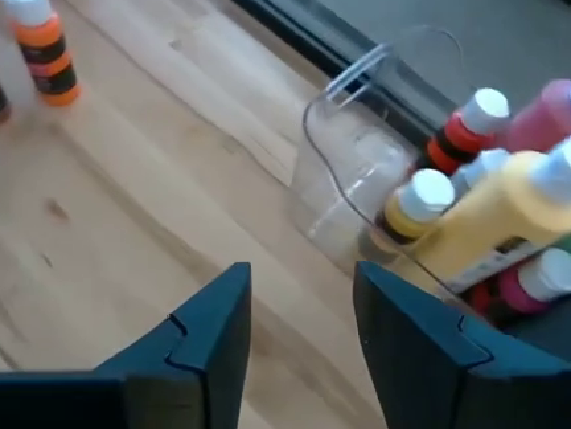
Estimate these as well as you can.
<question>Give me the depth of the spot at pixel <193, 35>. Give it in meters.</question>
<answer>0.422 meters</answer>
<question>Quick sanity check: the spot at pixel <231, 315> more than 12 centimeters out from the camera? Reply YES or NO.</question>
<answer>NO</answer>
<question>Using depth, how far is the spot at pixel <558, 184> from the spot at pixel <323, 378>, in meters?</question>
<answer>0.186 meters</answer>
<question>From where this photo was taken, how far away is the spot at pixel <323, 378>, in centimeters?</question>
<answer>29.6 centimeters</answer>
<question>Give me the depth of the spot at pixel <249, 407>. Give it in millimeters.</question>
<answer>278 millimeters</answer>
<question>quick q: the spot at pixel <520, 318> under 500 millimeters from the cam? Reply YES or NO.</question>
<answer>YES</answer>
